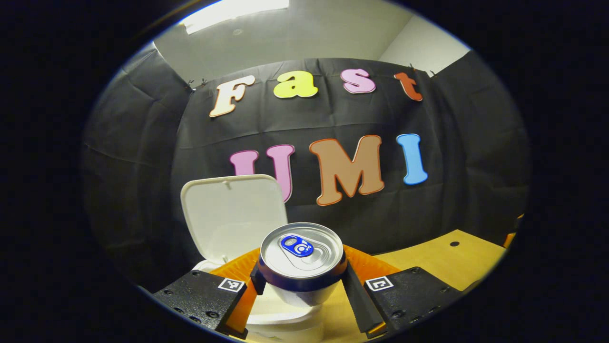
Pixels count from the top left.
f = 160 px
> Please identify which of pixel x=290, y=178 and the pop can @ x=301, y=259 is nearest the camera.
The pop can @ x=301, y=259.
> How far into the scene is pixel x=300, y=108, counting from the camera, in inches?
25.6 in.
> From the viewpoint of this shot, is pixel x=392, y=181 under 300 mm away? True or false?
False.
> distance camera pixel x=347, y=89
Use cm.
63.8 cm.
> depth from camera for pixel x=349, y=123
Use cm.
61.8 cm.
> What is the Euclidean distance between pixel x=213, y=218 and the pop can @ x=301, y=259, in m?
0.216 m.
